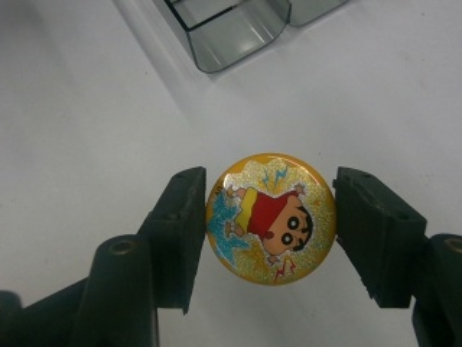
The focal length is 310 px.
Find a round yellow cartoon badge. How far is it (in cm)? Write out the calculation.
Pixel: (270, 210)
Edge pixels: (270, 153), (270, 284)
Apparent size = 284 - 153 = 131 px
Real size ≈ 3.6 cm
Distance from the camera = focal length · real size / apparent size = 310 · 3.6 / 131 = 8.5 cm
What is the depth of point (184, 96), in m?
0.182
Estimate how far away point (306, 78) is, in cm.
18.1
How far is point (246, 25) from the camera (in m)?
0.168
